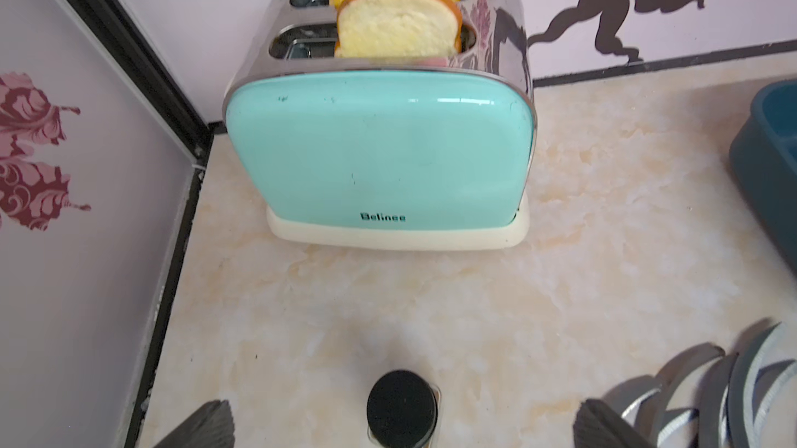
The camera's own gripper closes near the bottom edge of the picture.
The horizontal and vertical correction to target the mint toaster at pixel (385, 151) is 10 mm to the left and 6 mm up.
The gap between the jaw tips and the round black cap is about 136 mm.
